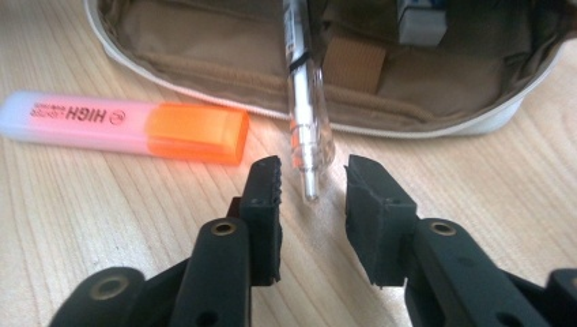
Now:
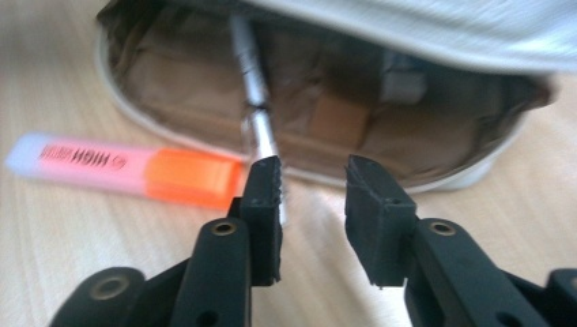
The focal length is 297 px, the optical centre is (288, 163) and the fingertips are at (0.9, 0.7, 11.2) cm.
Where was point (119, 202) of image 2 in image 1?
[119, 161]
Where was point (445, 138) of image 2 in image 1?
[468, 80]
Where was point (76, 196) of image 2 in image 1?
[72, 157]
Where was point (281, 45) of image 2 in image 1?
out of view
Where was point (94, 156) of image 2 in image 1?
[89, 113]
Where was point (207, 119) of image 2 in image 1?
[211, 68]
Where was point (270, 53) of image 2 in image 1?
out of view
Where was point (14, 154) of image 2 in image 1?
[2, 115]
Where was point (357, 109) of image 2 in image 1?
[373, 51]
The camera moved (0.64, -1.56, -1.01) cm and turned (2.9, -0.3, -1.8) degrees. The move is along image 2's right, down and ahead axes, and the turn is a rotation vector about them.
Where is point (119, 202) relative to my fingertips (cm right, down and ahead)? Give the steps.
In image 1: (119, 161)
Lens distortion: small
With the camera's turn undone = (119, 161) rotated by (-2.9, 0.3, 1.8) degrees = (121, 171)
Shift in y = 171 - 202 = -31 px
Pixels from centre = 171 - 163 = 8 px
Depth = (focal length * move down - pixels from centre * move ahead) / shift = (297 * (-1.56) - 8 * (-1.01)) / (-31) = (-463.32 - (-8.08)) / (-31) = -455.24 / (-31) = 14.7 cm
Right of the camera = (x - centre x) * depth / focal length = (119 - 288) * 14.7 / 297 = -8.4 cm
Down from the camera = (y - centre y) * depth / focal length = (202 - 163) * 14.7 / 297 = 1.9 cm
Offset = (right, down, depth) - fingertips = (-8.4, 1.9, 14.7) - (0.9, 0.7, 11.2) = (-9.3, 1.2, 3.5) cm
Between the fingers? no
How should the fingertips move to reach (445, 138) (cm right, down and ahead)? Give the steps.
In image 1: (468, 80)
Lens distortion: small
With the camera's turn undone = (468, 80) rotated by (-2.9, 0.3, 1.8) degrees = (470, 101)
Shift in y = 101 - 138 = -37 px
Pixels from centre = 101 - 163 = -62 px
Depth = (focal length * move down - pixels from centre * move ahead) / shift = (297 * (-1.56) - (-62) * (-1.01)) / (-37) = (-463.32 - 62.62) / (-37) = -525.94 / (-37) = 14.2 cm
Right of the camera = (x - centre x) * depth / focal length = (445 - 288) * 14.2 / 297 = 7.5 cm
Down from the camera = (y - centre y) * depth / focal length = (138 - 163) * 14.2 / 297 = -1.2 cm
Offset = (right, down, depth) - fingertips = (7.5, -1.2, 14.2) - (0.9, 0.7, 11.2) = (6.6, -1.9, 3.0) cm
Between the fingers? no
